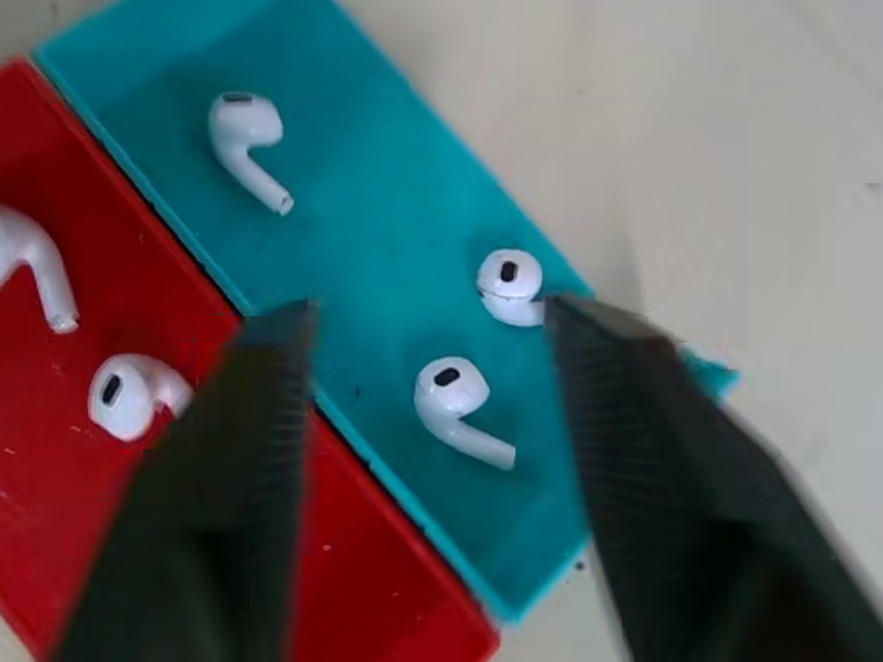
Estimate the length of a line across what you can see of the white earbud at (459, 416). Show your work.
True size: about 2.7 cm
Edge pixels: (436, 361), (477, 458)
Apparent size = sqrt((477 - 436)^2 + (458 - 361)^2) = 105 px
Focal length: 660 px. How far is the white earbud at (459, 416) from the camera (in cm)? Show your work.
Depth = focal length * true size / apparent size = 660 * 2.7 / 105 = 17.0 cm
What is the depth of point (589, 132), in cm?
22.4
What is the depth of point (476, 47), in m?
0.23
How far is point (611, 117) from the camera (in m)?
0.23
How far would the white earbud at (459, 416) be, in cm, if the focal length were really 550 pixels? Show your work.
Depth = focal length * true size / apparent size = 550 * 2.7 / 105 = 14.1 cm
